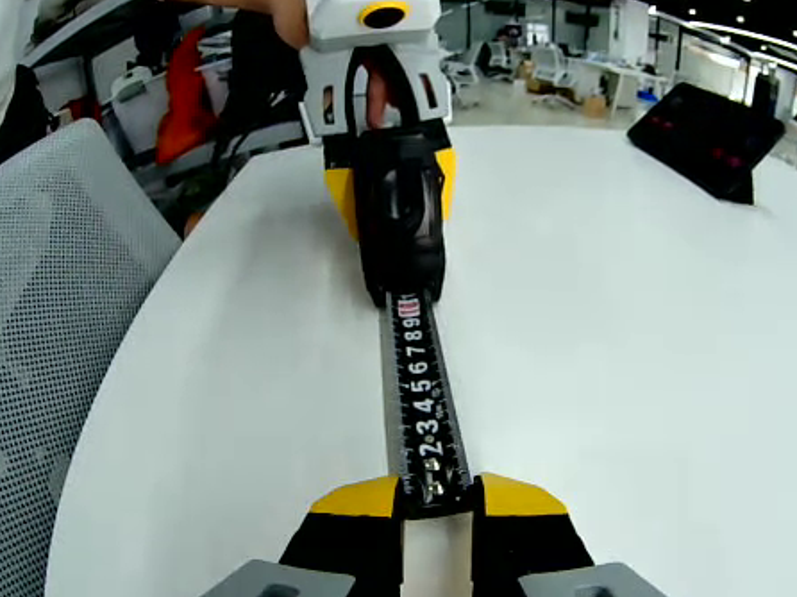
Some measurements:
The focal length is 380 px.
Q: How far does the tape measure located at (436, 481) lie from the point of view of this shot?
A: Around 11.1 centimeters.
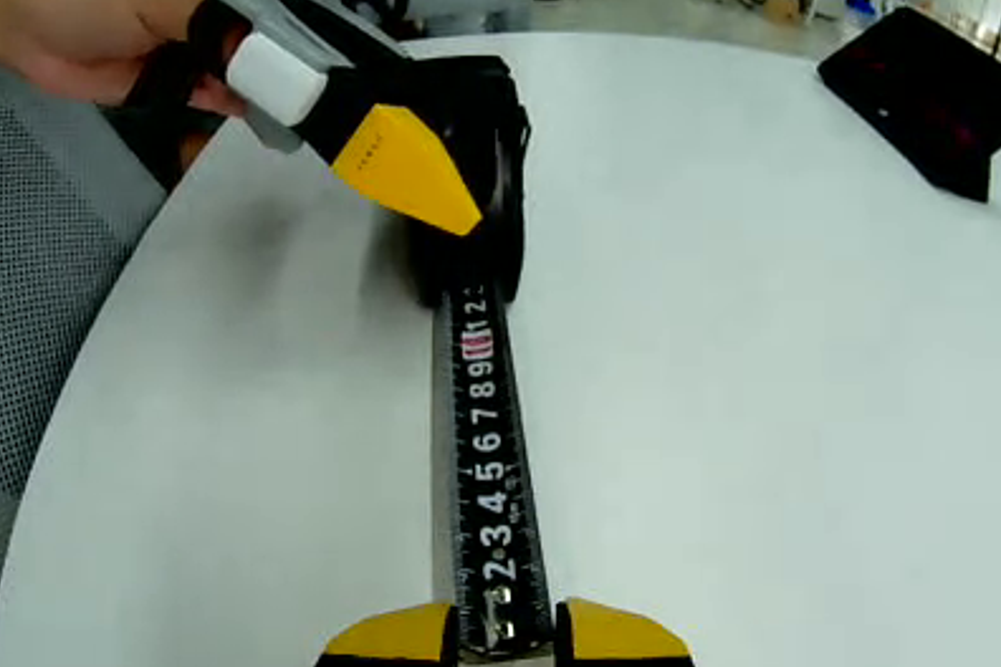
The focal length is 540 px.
Q: How far does the tape measure located at (496, 554) lie from the point of view of this shot?
A: Around 12.3 centimeters.
